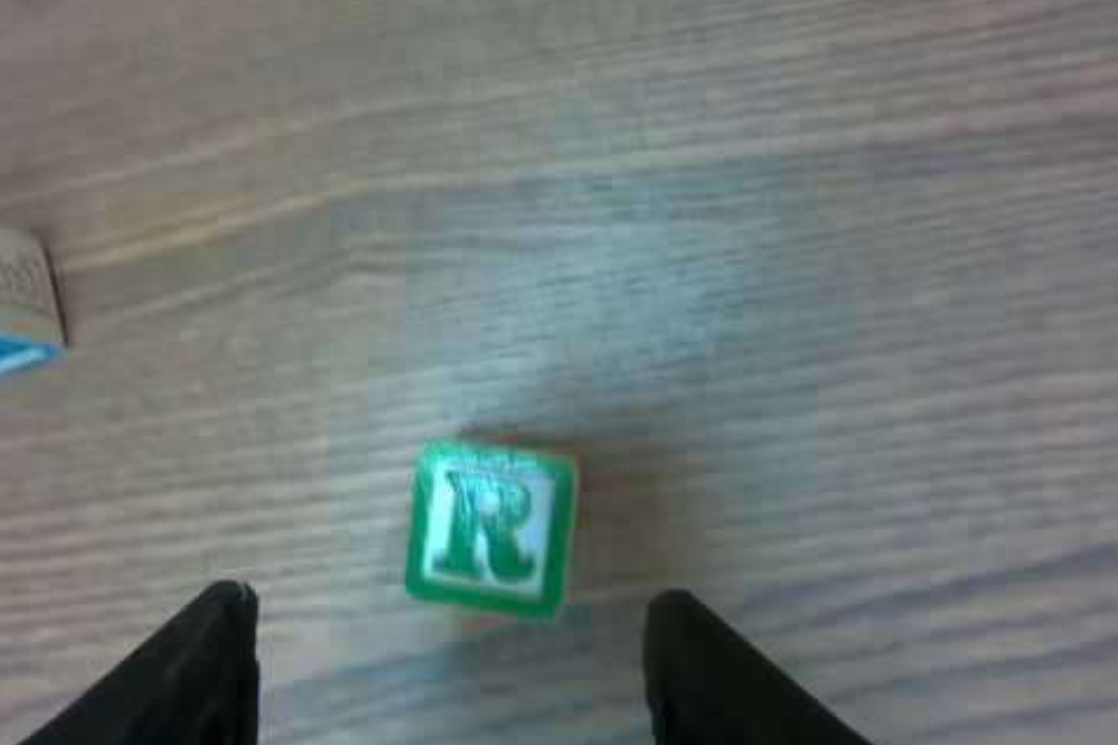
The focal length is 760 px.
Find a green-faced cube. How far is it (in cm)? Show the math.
Position in the image: (493, 493)
Edge pixels: (481, 607), (501, 448)
Span in pixels = √((501 − 481)² + (607 − 448)²) = 160 px
Actual span ≈ 3.0 cm
Distance = focal length × actual span / span in pixels = 760 × 3.0 / 160 = 14.2 cm
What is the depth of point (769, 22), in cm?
17.5
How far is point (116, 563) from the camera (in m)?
0.18
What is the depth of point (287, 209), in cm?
18.9
